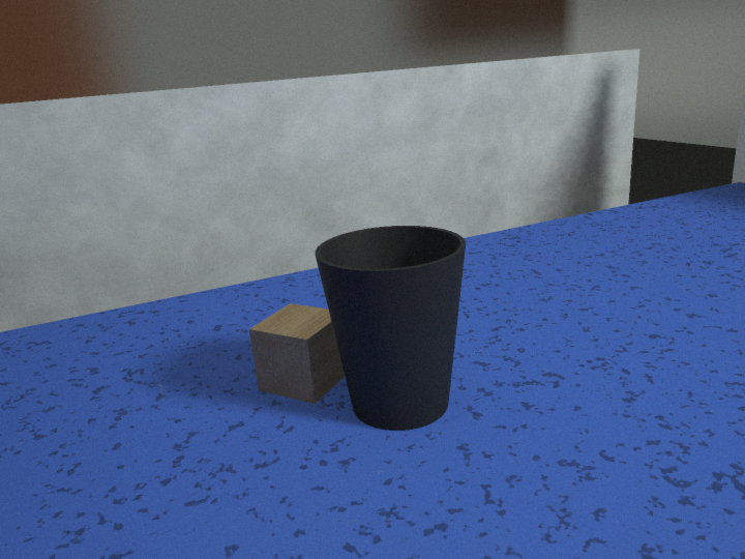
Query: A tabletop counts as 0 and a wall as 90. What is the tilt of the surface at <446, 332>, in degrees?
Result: approx. 83 degrees
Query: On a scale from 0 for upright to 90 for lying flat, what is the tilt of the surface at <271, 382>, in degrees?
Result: approx. 0 degrees
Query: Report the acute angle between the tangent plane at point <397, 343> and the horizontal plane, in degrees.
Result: approx. 83 degrees
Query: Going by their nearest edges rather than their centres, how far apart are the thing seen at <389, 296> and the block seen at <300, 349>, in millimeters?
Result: approx. 15mm
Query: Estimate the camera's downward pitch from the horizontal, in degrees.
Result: approx. 20 degrees
